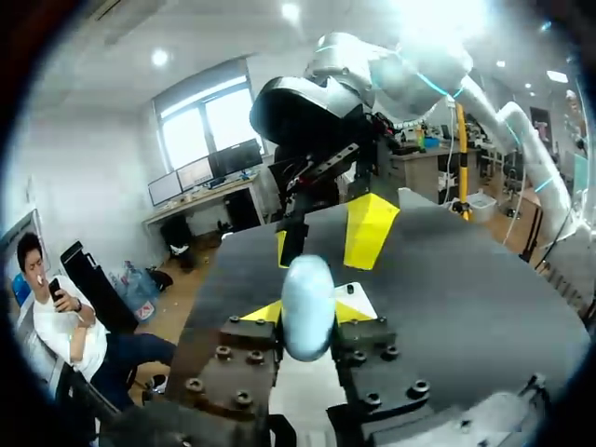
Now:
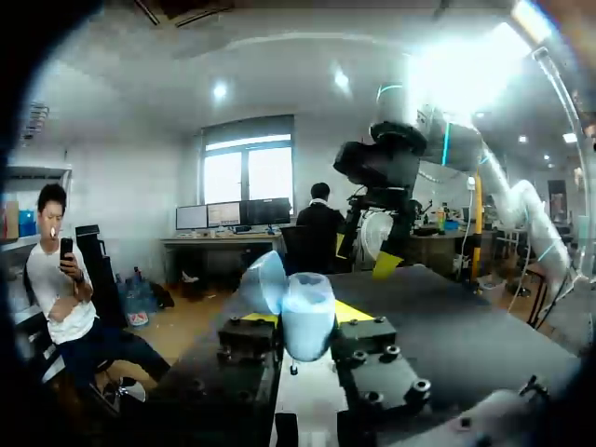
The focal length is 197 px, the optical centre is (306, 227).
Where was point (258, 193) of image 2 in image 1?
[224, 142]
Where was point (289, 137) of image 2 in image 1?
[244, 79]
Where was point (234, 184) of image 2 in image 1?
[198, 140]
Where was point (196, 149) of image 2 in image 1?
[151, 120]
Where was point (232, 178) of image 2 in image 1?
[194, 134]
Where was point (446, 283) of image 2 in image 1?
[437, 210]
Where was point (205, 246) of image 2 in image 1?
[185, 211]
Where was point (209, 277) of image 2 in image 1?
[198, 238]
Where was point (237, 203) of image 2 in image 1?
[206, 158]
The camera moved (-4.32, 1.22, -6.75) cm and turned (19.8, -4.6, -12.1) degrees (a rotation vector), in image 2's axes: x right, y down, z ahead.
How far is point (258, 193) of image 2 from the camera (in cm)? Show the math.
Same point in image 1: (224, 142)
Lens distortion: too large to triangulate
Depth by eye: about 299.7 cm
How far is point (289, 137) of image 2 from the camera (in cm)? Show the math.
Same point in image 1: (244, 79)
Lens distortion: too large to triangulate
Depth by eye: about 286.6 cm
